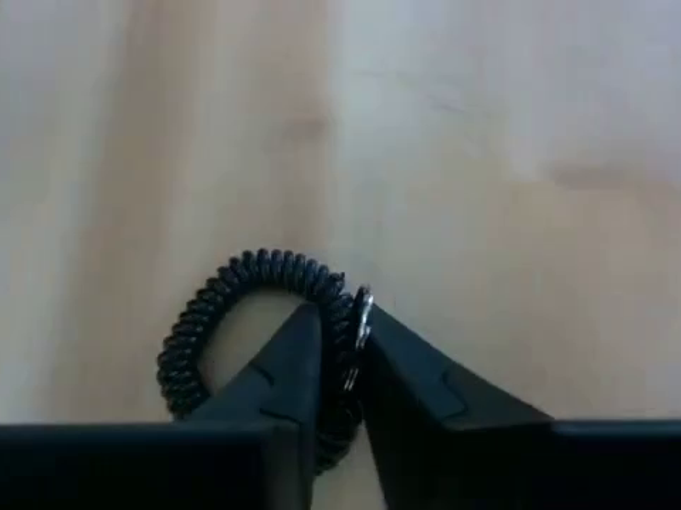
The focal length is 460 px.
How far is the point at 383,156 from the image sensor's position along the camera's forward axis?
11.9 cm

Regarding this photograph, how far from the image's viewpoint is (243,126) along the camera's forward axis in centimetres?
12.6

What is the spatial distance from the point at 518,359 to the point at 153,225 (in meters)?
0.09

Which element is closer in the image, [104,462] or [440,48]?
[104,462]

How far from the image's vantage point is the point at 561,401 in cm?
9.8

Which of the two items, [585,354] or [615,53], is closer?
[585,354]

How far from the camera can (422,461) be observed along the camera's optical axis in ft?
0.23

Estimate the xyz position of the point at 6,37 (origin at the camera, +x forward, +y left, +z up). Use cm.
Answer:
(14.6, 11.3, 7.4)

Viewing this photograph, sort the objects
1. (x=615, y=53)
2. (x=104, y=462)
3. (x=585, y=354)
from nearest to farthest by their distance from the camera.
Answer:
(x=104, y=462) < (x=585, y=354) < (x=615, y=53)

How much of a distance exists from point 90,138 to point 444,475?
0.418 feet

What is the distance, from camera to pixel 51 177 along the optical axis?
0.13 meters

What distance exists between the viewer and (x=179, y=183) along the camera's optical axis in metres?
0.12

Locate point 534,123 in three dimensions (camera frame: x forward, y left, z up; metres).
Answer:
(0.118, -0.048, 0.033)

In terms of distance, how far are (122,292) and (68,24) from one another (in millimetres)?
98

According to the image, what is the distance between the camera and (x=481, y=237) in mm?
110

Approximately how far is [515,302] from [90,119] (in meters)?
0.13

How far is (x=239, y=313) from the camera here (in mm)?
105

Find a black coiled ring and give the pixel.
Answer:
[223, 289]
